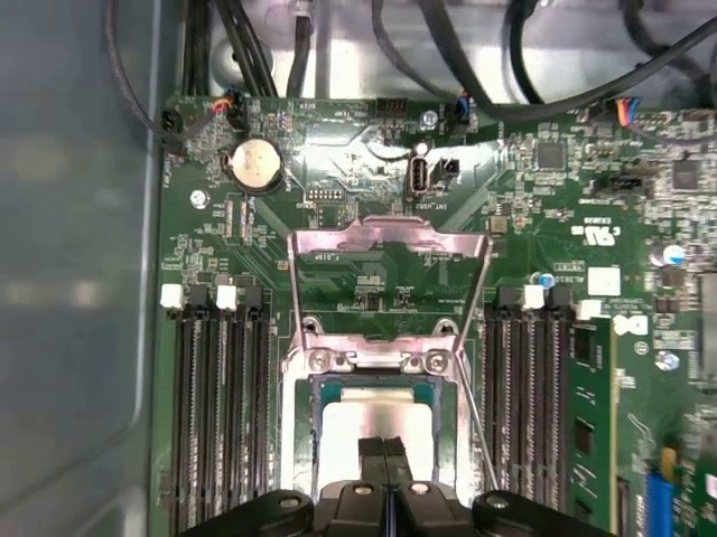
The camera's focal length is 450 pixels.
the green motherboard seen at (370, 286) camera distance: 18.3 centimeters
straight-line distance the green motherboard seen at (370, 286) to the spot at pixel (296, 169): 5.8 centimeters
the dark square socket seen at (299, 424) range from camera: 17.8 centimeters
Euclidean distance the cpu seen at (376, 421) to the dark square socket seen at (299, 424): 3.1 centimeters
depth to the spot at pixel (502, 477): 17.8 centimeters
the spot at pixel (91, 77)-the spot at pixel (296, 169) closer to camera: The spot at pixel (91, 77)
